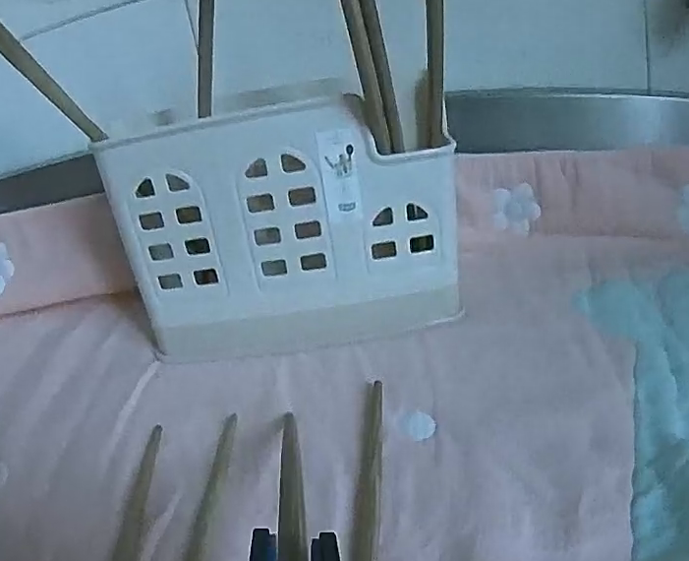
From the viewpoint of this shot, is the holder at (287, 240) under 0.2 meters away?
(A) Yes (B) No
B
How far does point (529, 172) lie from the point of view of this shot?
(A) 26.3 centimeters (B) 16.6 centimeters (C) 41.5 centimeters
C
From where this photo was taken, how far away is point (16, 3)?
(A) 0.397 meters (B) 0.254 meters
A
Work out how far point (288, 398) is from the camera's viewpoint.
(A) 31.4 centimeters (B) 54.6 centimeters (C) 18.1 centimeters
A
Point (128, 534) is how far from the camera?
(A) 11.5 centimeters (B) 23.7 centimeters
B
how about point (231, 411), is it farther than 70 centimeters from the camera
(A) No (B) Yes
A
